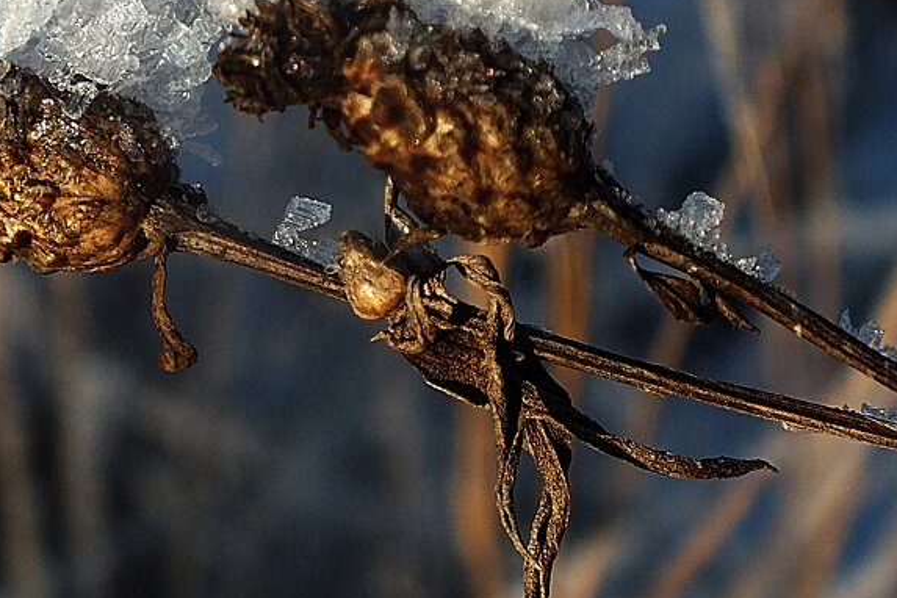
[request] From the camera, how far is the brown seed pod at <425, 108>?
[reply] 11 cm
